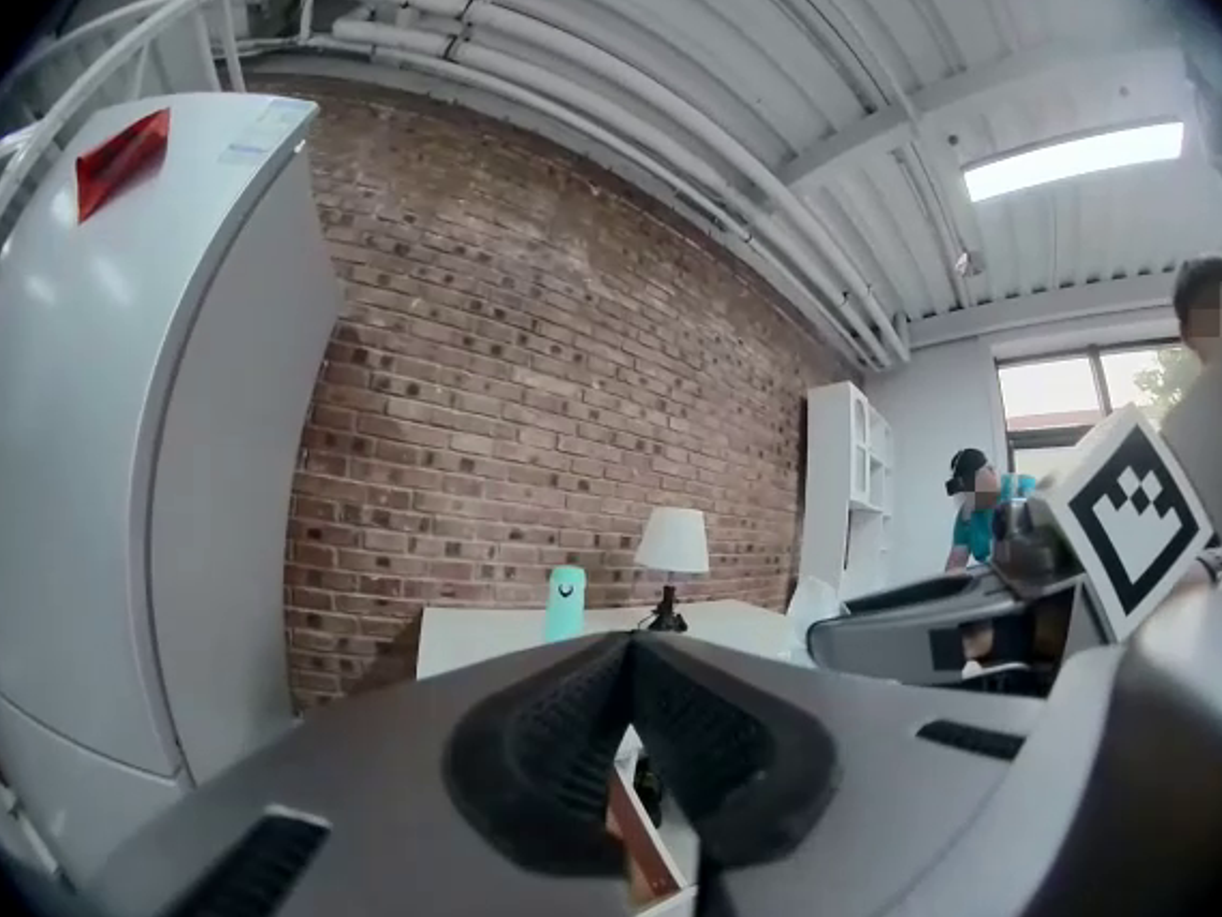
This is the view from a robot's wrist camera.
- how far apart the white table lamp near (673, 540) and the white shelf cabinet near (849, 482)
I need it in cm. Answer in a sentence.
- Going straight from the white table lamp near (673, 540) to the white shelf cabinet near (849, 482) covers 122.4 cm.
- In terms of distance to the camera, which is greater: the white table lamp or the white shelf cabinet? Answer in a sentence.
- Comparing the white shelf cabinet and the white table lamp, the more distant object is the white shelf cabinet.
